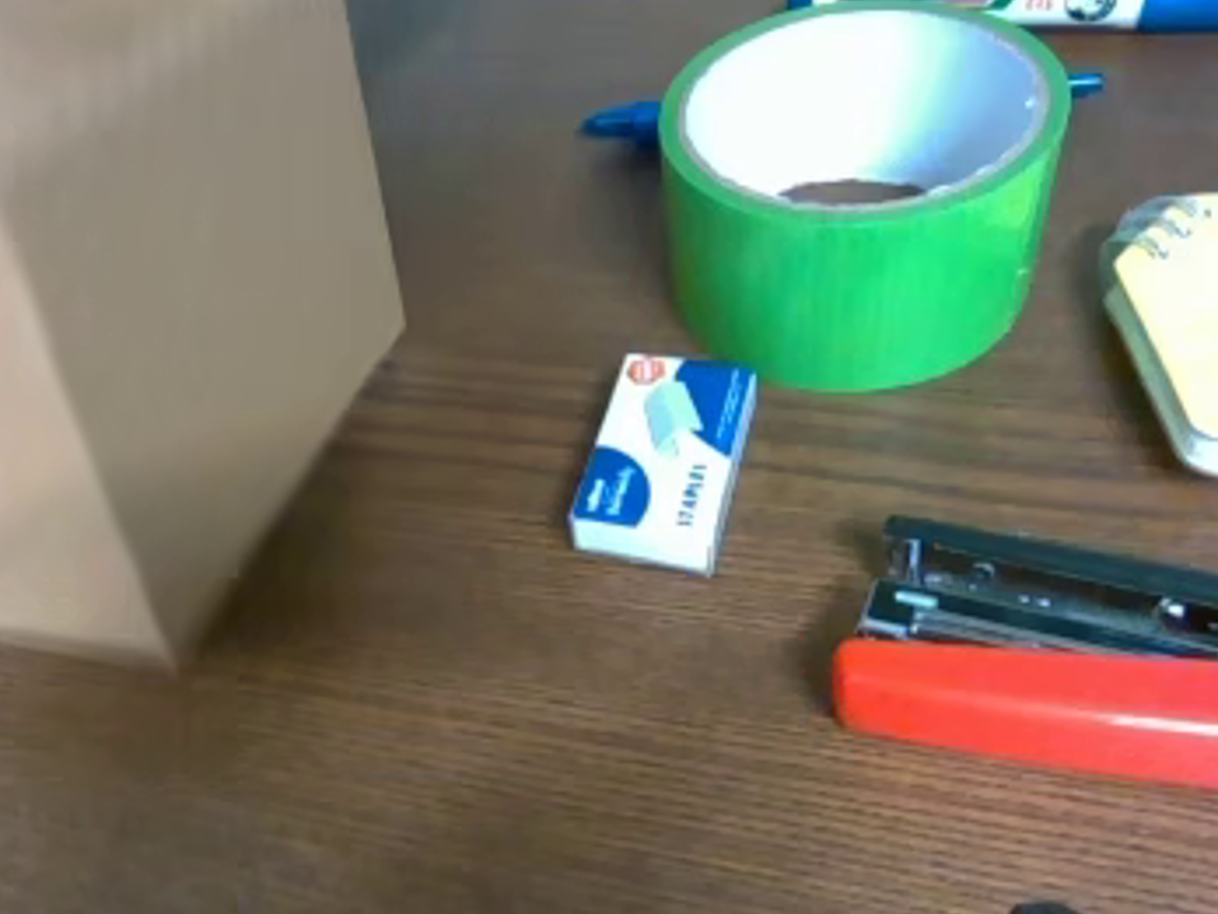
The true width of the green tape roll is 3.3 inches.
